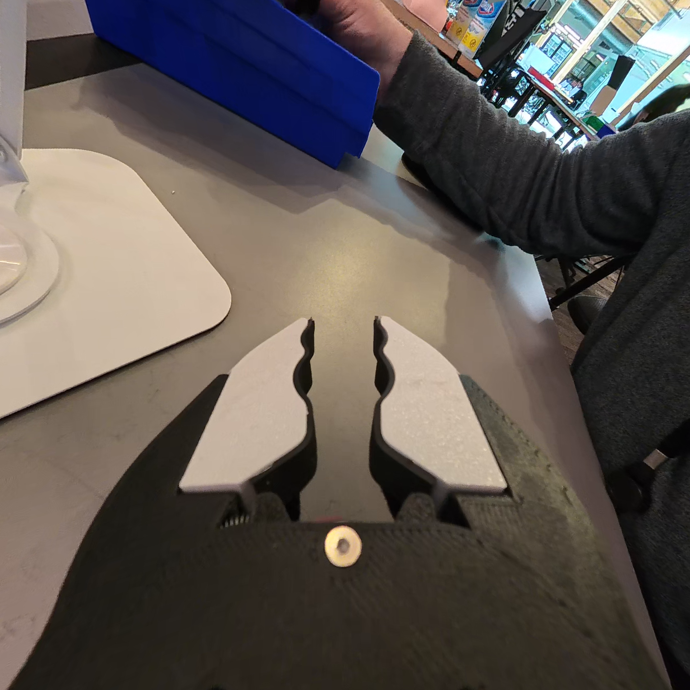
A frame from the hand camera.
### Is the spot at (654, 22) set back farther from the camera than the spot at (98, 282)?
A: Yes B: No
A

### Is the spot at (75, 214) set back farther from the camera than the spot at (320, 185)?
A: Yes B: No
B

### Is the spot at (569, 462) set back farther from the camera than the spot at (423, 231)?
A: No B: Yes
A

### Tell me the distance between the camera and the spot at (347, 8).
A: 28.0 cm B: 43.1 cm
A

